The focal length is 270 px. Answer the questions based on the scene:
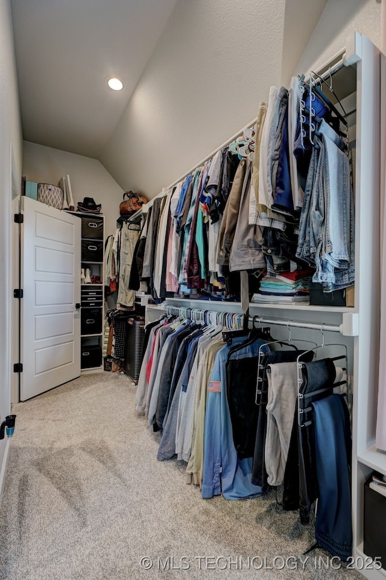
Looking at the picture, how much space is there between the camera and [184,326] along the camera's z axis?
2.12m

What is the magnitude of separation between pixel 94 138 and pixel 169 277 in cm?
248

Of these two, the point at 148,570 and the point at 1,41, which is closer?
the point at 148,570

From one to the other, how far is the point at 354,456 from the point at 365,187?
3.48 ft

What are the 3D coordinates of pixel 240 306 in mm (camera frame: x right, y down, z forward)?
(371, 132, 2111)

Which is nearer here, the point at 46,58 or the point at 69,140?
the point at 46,58

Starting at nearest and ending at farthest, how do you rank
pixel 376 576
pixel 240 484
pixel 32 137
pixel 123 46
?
pixel 376 576
pixel 240 484
pixel 123 46
pixel 32 137

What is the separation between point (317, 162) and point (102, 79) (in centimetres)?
235

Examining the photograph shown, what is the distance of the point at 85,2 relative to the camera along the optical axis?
1.79 metres

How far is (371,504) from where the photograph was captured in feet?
3.34

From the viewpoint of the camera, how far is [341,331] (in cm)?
108

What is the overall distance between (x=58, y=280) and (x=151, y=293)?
1.44 metres

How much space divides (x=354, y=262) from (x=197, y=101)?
1.79m

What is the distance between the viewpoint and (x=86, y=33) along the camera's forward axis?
2012mm

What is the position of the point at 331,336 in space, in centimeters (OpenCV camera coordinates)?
(77, 26, 149)

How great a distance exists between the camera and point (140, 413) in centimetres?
246

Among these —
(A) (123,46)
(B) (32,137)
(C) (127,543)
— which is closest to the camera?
(C) (127,543)

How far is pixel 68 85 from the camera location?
2.51 metres

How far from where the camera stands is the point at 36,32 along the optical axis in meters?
2.01

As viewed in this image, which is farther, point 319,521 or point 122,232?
point 122,232

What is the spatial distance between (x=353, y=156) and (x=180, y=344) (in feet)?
4.61

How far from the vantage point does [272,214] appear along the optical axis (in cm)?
113

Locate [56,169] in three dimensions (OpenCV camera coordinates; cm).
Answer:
(-187, -165, 369)
